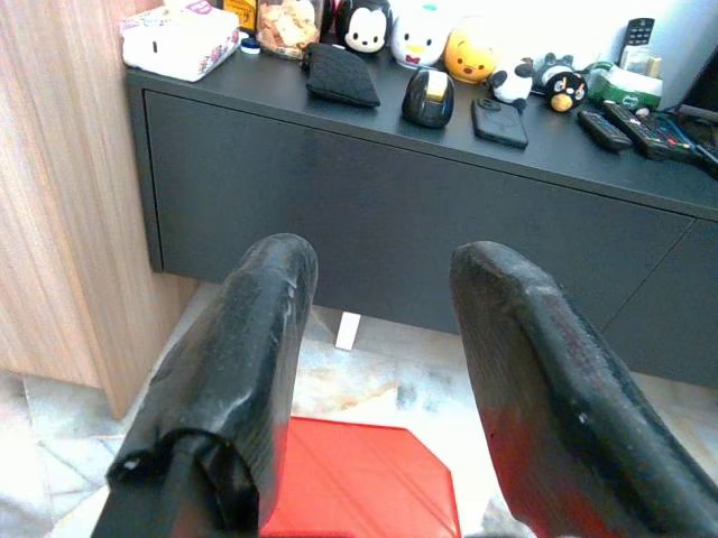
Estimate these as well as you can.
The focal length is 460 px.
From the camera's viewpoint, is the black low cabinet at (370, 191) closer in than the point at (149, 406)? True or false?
false
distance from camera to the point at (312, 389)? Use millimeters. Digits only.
964
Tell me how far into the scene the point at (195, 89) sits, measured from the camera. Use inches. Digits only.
23.3
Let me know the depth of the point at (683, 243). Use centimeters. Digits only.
67.7
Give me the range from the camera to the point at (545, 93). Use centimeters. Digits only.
87.3
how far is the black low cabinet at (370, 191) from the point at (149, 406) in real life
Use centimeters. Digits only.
62.4
